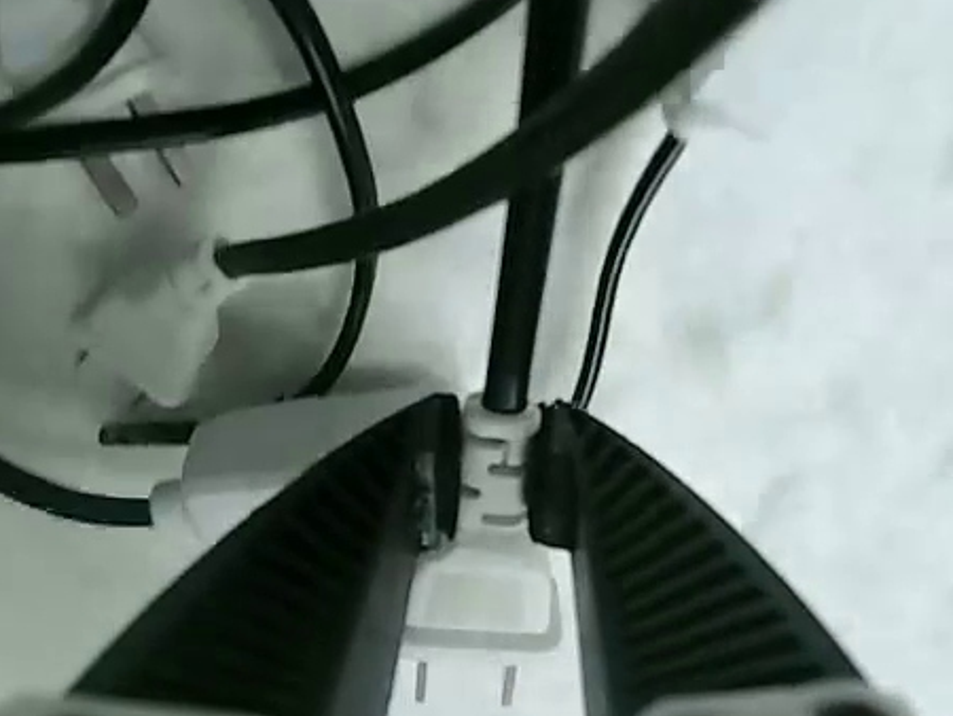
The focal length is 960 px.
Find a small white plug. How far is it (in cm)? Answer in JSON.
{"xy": [151, 329], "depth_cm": 16.8}
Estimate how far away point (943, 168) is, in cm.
15.7
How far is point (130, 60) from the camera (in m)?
0.15
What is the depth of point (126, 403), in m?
0.18
